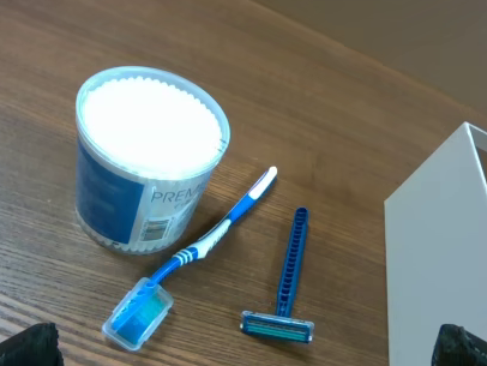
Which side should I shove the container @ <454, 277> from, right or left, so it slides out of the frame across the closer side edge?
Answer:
left
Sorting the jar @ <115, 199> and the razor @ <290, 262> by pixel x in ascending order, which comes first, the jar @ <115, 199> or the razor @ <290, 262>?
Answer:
the jar
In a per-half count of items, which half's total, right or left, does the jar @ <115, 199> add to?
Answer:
left
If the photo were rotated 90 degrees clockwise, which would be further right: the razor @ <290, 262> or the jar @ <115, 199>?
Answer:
the jar
